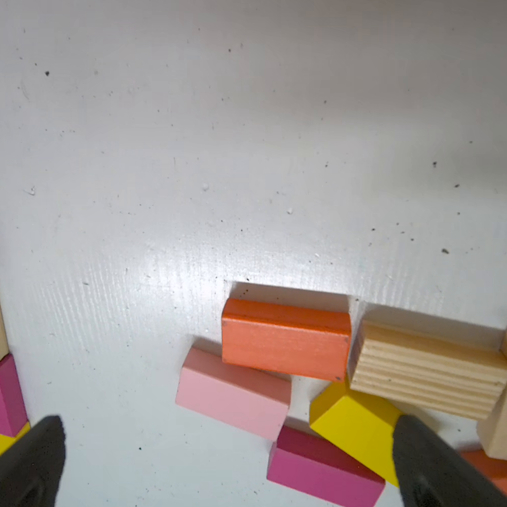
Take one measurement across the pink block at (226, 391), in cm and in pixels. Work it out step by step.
True size ≈ 5.8 cm
Edge pixels: (180, 375), (286, 413)
Size in pixels = sqrt((286 - 180)^2 + (413 - 375)^2) = 113 px
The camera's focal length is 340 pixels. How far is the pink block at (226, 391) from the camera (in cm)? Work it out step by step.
Distance from the camera = focal length * true size / size in pixels = 340 * 5.8 / 113 = 17.5 cm
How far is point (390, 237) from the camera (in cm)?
14.8
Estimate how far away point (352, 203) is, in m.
0.15
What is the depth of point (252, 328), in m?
0.16
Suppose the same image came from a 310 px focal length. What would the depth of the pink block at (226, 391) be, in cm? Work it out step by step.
Distance from the camera = focal length * true size / size in pixels = 310 * 5.8 / 113 = 15.9 cm
